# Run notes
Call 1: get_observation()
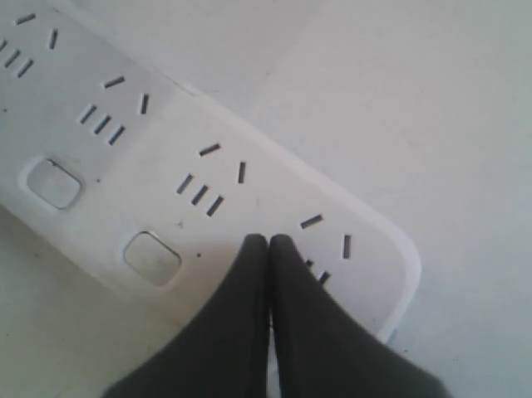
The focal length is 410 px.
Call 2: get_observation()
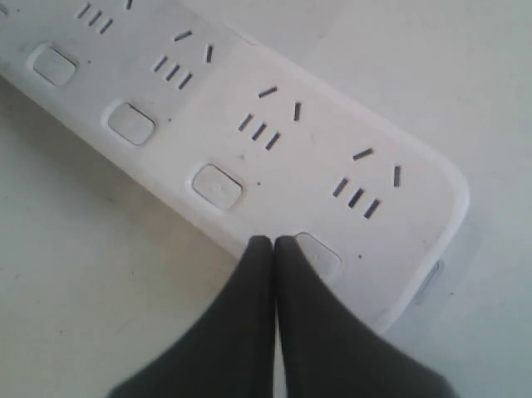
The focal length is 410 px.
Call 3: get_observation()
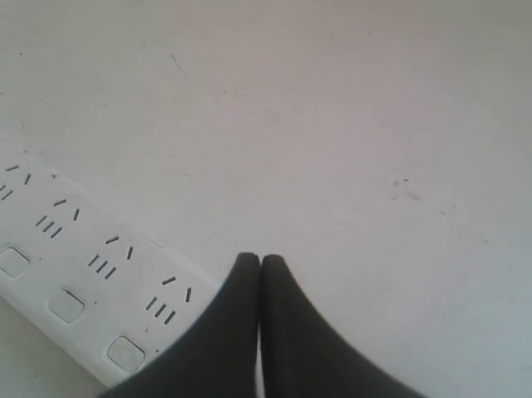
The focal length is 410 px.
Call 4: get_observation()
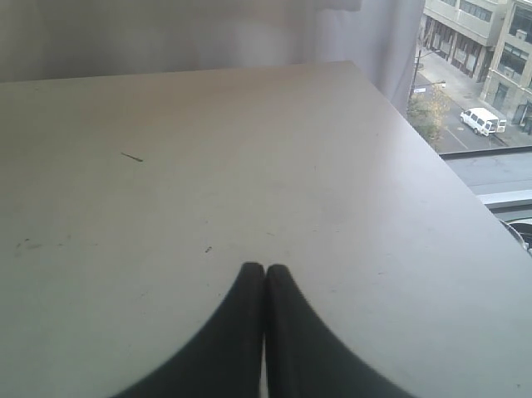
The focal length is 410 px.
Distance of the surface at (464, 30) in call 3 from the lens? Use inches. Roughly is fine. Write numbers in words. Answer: Fifteen inches.
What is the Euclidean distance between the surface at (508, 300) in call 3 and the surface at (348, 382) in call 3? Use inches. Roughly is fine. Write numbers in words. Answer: Nine inches.
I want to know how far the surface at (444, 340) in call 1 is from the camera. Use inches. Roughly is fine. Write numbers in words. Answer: Six inches.
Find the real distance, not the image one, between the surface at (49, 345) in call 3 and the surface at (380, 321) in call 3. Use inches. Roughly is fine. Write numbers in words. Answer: Seven inches.
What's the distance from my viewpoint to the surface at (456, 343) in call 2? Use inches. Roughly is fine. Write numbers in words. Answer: Six inches.
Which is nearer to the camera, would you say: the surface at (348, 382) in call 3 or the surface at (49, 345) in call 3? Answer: The surface at (348, 382) in call 3.
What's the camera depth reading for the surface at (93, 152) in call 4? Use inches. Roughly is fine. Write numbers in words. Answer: Nineteen inches.
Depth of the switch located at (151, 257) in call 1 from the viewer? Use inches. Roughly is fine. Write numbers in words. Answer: Five inches.
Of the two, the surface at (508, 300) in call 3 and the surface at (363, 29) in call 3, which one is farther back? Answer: The surface at (363, 29) in call 3.
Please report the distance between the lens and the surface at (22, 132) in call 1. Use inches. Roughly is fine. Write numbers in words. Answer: Six inches.
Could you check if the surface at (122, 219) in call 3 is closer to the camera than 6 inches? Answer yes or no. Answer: No.
